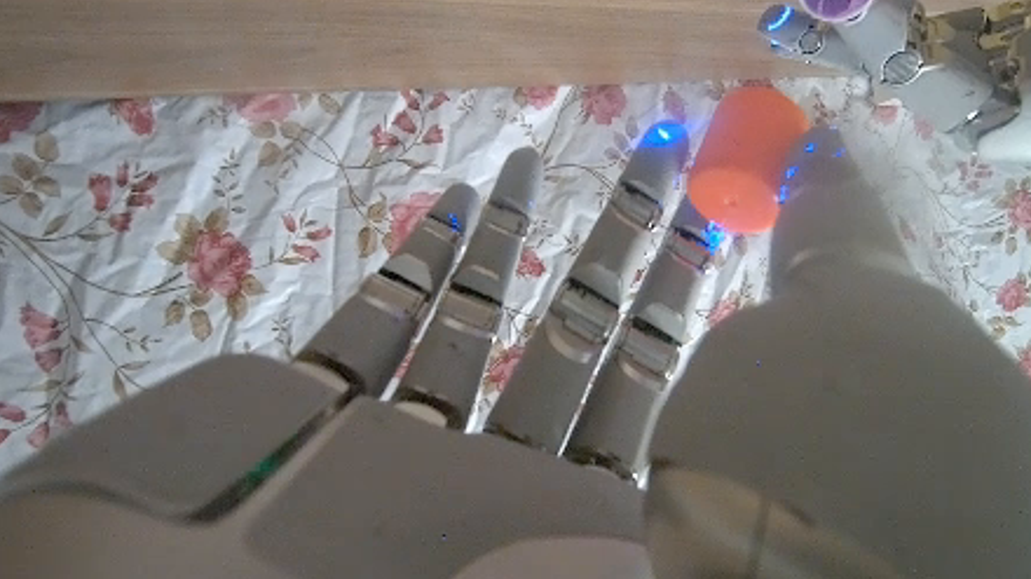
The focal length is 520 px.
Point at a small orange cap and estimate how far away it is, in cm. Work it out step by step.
Pixel: (746, 158)
Opposite edges: (721, 226), (771, 84)
Size in pixels = √((771 - 721)² + (226 - 84)²) = 151 px
Actual size ≈ 3.5 cm
Distance = focal length · actual size / size in pixels = 520 · 3.5 / 151 = 12.1 cm
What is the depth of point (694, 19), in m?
0.516
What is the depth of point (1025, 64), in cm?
21.2
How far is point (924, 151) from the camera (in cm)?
84.2
